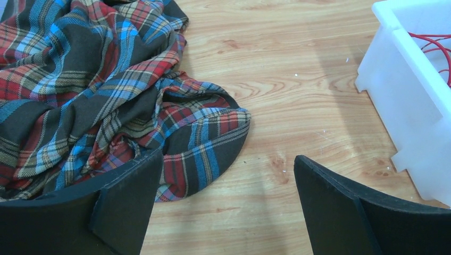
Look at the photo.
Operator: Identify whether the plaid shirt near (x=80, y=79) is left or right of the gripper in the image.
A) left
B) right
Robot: A)
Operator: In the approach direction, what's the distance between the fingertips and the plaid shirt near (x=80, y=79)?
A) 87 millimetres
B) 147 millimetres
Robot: A)
